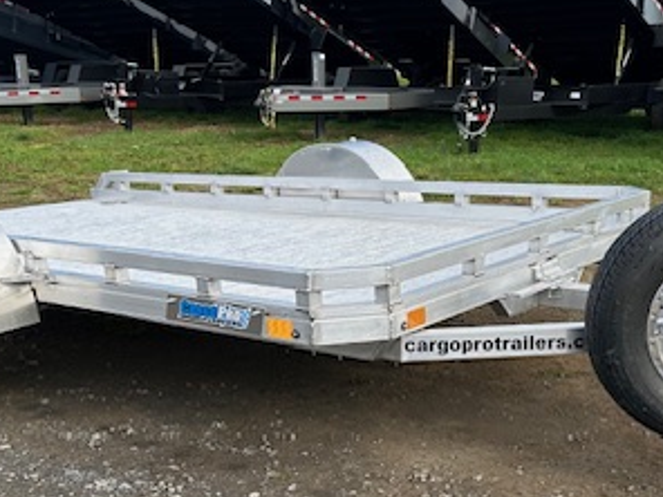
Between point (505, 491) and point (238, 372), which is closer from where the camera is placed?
point (505, 491)

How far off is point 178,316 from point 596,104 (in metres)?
11.1

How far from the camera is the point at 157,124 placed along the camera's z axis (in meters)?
18.4

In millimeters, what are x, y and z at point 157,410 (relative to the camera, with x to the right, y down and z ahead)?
(-718, 676, 4353)

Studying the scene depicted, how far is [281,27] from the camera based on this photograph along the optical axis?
54.3 ft

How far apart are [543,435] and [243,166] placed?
9.06 meters

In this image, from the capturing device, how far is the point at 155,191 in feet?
21.1

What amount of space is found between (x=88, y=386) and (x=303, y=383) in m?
0.97

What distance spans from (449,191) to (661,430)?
266cm

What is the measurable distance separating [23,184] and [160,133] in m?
5.46

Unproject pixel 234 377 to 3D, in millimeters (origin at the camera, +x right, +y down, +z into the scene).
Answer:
(-439, 584, 4736)

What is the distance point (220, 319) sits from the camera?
3382 mm

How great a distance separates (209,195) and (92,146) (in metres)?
9.40

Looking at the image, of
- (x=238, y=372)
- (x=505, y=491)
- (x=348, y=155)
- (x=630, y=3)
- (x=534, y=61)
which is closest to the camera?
(x=505, y=491)

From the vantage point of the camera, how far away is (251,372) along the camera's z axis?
4780mm

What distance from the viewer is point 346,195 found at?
5.67 metres

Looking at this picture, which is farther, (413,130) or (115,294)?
(413,130)

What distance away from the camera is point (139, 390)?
15.2ft

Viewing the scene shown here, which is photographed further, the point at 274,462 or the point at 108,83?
the point at 108,83

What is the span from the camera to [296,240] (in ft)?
15.4

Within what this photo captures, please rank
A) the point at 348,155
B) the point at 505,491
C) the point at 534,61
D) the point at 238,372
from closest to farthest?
1. the point at 505,491
2. the point at 238,372
3. the point at 348,155
4. the point at 534,61

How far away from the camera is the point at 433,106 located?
14482 mm

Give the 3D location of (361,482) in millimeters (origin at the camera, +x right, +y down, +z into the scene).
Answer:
(103, 803, 3537)
